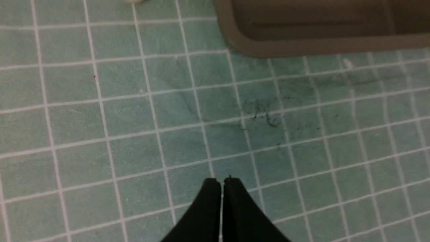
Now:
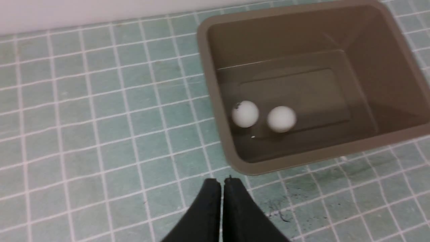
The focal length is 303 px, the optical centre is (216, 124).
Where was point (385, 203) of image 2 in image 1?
[386, 122]
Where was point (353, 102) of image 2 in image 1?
[373, 0]
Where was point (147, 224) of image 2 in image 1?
[96, 103]
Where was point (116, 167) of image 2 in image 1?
[56, 24]
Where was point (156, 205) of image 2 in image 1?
[110, 82]
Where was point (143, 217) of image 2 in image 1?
[92, 94]
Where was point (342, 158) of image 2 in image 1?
[347, 64]
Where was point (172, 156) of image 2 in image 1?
[138, 23]
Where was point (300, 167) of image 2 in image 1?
[298, 67]
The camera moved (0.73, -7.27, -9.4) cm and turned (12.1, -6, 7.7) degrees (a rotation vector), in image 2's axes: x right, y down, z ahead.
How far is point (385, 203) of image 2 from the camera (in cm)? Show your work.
In image 1: (386, 122)
Lens distortion: small
With the camera's turn undone = (386, 122) rotated by (-12.1, 6, -7.7) degrees = (436, 162)
Shift in x = 436 - 385 = 51 px
Pixels from centre = 436 - 216 = 220 px
Depth = (focal length · move right - pixels from centre · move ahead) / shift = (303 · 0.73 - 220 · (-9.4)) / 51 = (221.19 - (-2068)) / 51 = 2289.19 / 51 = 44.9 cm
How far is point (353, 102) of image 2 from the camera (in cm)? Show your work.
In image 1: (373, 0)
Lens distortion: small
With the camera's turn undone = (373, 0) rotated by (-12.1, 6, -7.7) degrees = (389, 44)
Shift in y = 44 - 102 = -58 px
Pixels from centre = 44 - 124 = -80 px
Depth = (focal length · move down - pixels from centre · move ahead) / shift = (303 · (-7.27) - (-80) · (-9.4)) / (-58) = (-2202.81 - 752) / (-58) = -2954.81 / (-58) = 50.9 cm
